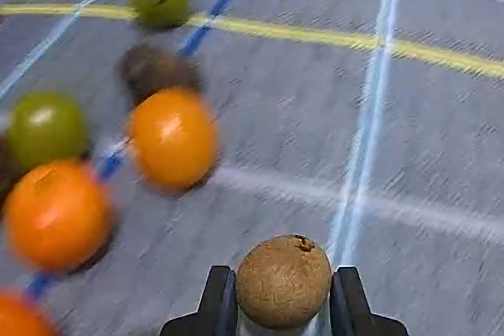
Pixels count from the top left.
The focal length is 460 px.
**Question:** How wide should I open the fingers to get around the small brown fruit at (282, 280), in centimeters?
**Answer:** 2.3 centimeters.

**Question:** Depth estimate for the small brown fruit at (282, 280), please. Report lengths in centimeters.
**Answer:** 10.7 centimeters.

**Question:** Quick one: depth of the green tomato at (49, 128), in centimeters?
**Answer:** 17.2 centimeters.

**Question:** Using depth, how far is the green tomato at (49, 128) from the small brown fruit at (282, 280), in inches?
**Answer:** 4.8 inches.

